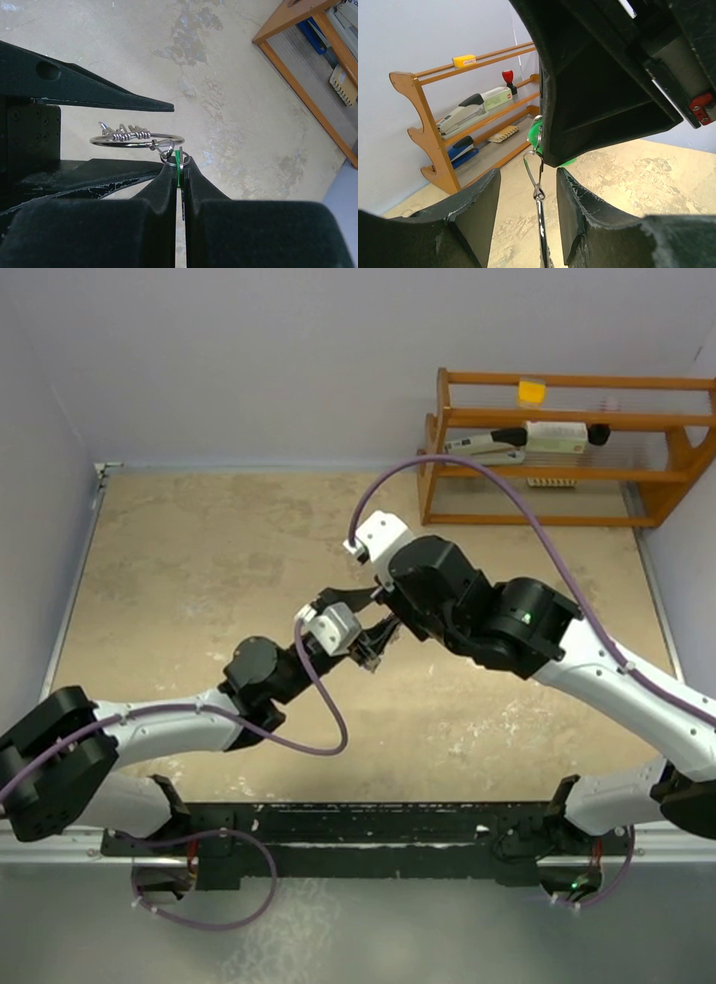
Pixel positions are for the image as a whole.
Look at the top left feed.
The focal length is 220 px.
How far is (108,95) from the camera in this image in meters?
0.115

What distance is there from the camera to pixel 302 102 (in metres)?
0.560

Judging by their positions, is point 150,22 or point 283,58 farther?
point 283,58

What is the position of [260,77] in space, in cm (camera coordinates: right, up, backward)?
(18.2, 14.0, -51.4)

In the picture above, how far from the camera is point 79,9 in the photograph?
0.380 meters

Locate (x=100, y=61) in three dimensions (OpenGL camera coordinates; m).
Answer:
(-0.148, 0.137, -0.393)

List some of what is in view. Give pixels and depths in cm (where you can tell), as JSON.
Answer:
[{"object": "green-headed key", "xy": [178, 170], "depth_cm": 11.5}, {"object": "keyring", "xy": [137, 139]}]

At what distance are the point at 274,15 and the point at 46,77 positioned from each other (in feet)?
1.833

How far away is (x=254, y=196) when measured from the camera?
514 millimetres

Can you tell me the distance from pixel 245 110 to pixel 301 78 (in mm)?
190

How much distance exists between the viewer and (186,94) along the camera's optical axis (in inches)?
17.73

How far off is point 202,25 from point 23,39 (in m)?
0.329

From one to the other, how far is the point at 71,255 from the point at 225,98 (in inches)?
18.78

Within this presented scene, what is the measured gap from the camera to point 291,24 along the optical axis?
395 millimetres

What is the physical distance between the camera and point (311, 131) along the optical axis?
0.573 meters

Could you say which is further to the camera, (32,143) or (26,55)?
(32,143)

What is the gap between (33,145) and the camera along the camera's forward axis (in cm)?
12.8

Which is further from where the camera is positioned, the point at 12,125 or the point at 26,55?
the point at 12,125
